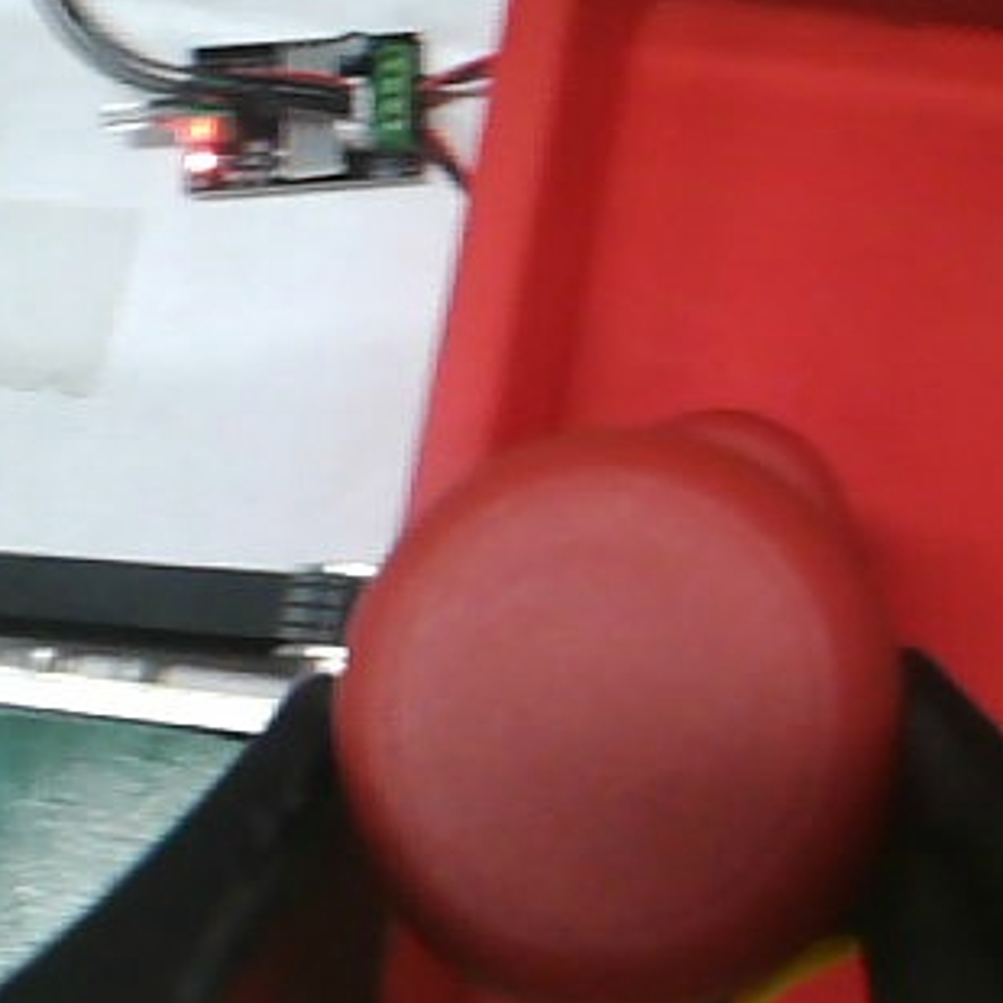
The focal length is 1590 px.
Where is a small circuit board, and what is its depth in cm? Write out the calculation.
Location: (328, 114)
Edge pixels: (121, 127), (421, 106)
Apparent span = sqrt((421 - 121)^2 + (127 - 106)^2) = 301 px
True span: about 6.5 cm
Distance from the camera = focal length * true span / apparent span = 1590 * 6.5 / 301 = 34.3 cm
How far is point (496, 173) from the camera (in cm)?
29.7
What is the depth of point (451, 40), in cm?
34.5
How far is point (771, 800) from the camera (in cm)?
10.3
